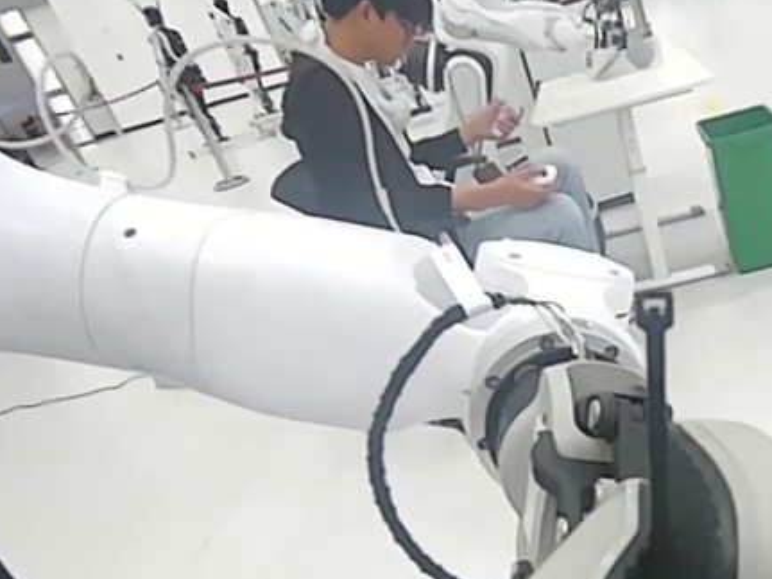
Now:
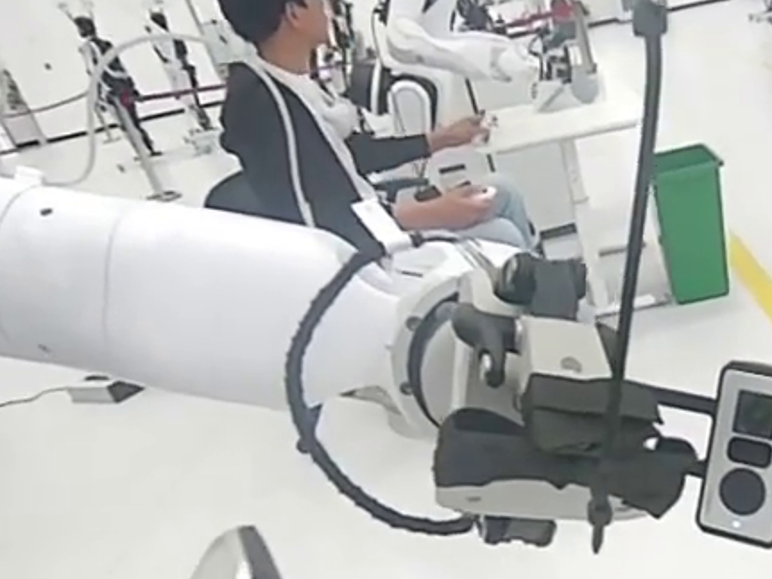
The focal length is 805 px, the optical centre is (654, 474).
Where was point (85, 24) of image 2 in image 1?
[152, 13]
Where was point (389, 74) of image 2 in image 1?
[444, 50]
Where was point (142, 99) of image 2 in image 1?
[209, 86]
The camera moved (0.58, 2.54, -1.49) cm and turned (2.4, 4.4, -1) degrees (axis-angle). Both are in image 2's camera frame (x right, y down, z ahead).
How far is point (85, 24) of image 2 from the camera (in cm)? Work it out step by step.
Match in image 1: (152, 13)
Lens distortion: small
Corrected for the turn = (152, 13) rotated by (-2.4, -4.4, 1) degrees = (83, 25)
Parallax in x = 83 - 85 = -2 px, too small to triangulate
Estimated depth ~ 505.6 cm
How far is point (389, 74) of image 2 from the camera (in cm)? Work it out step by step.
Match in image 1: (444, 50)
Lens distortion: small
Corrected for the turn = (444, 50) rotated by (-2.4, -4.4, 1) degrees = (389, 79)
Parallax in y = 79 - 74 = 5 px, too small to triangulate
Estimated depth ~ 255.1 cm
